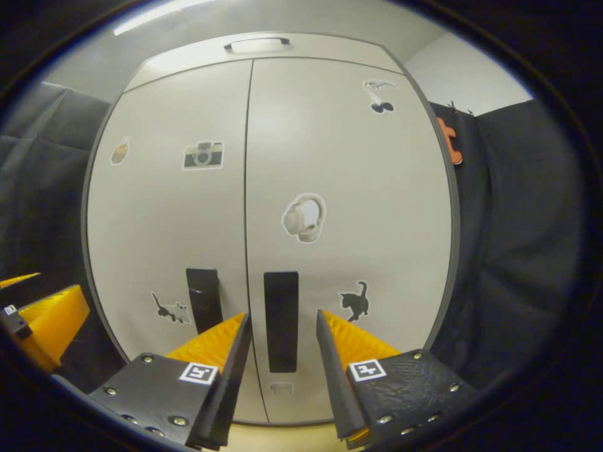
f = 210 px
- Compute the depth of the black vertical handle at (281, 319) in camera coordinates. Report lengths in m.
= 0.173
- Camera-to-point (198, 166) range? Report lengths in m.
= 0.172
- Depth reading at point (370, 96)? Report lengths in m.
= 0.195
